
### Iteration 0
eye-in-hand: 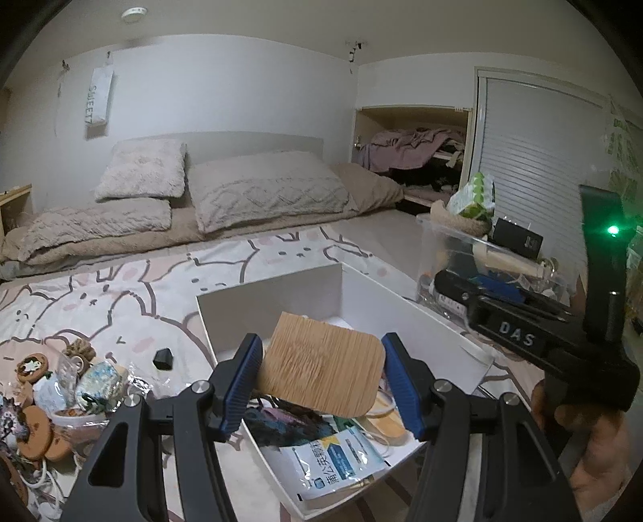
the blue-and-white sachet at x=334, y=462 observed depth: 19.5 centimeters.
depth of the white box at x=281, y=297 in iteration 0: 39.7 centimeters.

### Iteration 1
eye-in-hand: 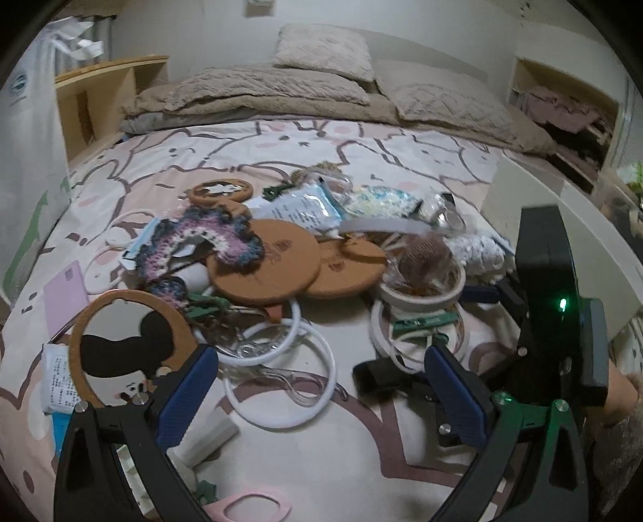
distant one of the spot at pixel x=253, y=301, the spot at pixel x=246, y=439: The spot at pixel x=253, y=301.
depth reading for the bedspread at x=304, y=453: 12.6 centimeters.
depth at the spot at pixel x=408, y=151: 48.6 centimeters.
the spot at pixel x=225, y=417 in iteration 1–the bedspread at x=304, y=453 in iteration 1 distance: 5.5 centimeters.

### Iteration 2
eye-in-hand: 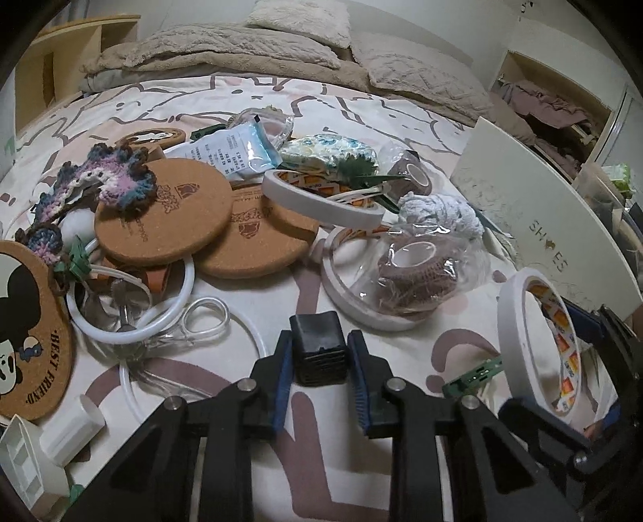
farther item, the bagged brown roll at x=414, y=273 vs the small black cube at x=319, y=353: The bagged brown roll.
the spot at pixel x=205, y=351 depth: 11.1 centimeters.
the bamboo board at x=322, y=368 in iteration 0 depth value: 10.4 centimeters.

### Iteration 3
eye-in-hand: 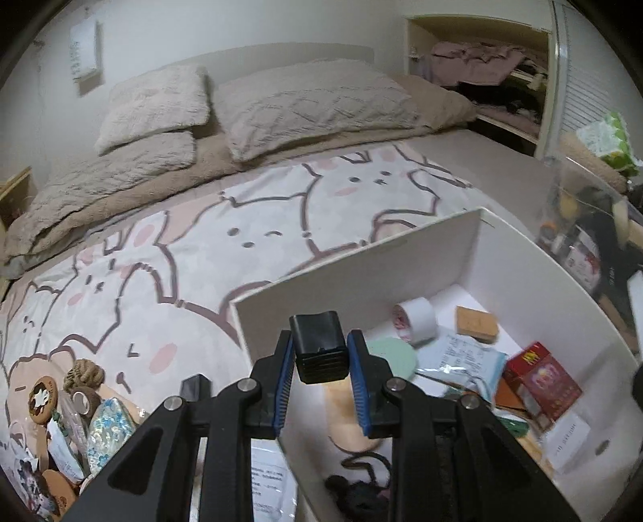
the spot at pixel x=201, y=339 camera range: 25.2 centimeters.

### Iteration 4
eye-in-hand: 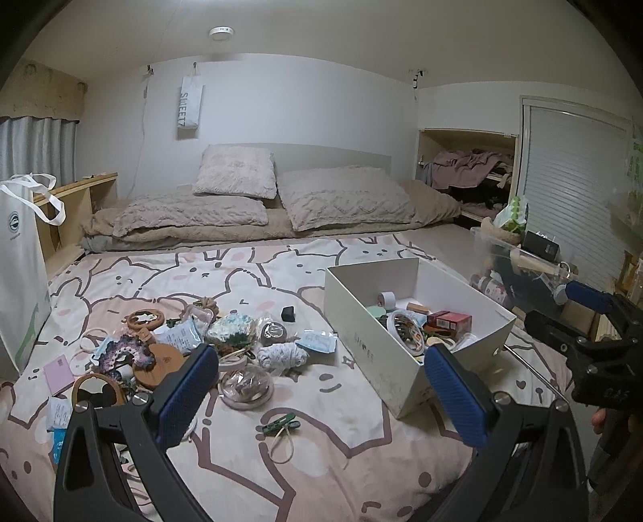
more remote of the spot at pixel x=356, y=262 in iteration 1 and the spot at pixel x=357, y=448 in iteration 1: The spot at pixel x=356, y=262 in iteration 1.
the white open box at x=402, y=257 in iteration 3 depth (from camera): 20.1 centimeters.
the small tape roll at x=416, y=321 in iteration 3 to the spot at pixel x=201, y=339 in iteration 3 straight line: 22.9 centimeters.
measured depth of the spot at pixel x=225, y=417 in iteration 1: 12.2 centimeters.
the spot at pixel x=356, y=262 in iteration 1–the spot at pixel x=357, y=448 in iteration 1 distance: 14.7 centimeters.
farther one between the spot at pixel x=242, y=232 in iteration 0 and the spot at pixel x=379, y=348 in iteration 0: The spot at pixel x=242, y=232 in iteration 0.
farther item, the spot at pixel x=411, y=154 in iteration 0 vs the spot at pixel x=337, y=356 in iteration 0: The spot at pixel x=411, y=154 in iteration 0.
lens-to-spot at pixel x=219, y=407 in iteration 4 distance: 30.5 centimeters.
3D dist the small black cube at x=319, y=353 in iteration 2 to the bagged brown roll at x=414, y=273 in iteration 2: 6.4 centimeters.
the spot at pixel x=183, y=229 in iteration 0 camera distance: 74.3 centimeters.
